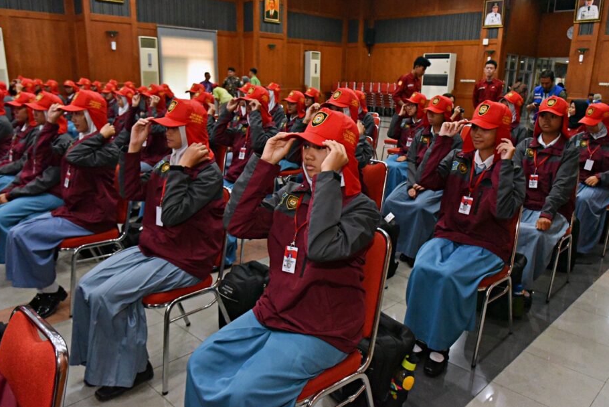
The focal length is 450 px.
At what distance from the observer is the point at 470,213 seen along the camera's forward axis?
2.69 metres

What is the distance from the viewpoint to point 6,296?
3.32m

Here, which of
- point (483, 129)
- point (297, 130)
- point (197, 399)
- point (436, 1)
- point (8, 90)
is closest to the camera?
point (197, 399)

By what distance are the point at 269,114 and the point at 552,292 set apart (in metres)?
3.29

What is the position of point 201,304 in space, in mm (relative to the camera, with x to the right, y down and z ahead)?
(-750, 735, 3263)

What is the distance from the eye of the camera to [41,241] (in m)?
2.93

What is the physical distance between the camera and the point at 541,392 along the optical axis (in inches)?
94.0

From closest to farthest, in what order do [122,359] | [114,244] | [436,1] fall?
[122,359] < [114,244] < [436,1]

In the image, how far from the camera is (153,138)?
5.02 meters

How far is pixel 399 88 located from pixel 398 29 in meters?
9.35

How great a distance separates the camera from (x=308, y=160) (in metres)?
1.79

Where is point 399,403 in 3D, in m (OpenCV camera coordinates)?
(0.46, 0.96, 2.17)

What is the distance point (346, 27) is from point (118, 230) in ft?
51.4

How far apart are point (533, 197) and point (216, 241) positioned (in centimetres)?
255

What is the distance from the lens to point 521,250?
3253 mm

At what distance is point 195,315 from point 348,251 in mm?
1873

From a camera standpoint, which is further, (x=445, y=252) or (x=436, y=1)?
(x=436, y=1)

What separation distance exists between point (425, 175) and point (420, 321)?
3.28 feet

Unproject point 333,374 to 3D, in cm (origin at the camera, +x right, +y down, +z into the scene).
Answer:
(11, 65, 173)

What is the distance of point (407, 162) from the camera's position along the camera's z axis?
15.7 feet

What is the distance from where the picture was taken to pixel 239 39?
46.3 ft

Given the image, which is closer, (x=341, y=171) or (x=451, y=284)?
(x=341, y=171)

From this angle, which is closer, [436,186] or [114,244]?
[436,186]
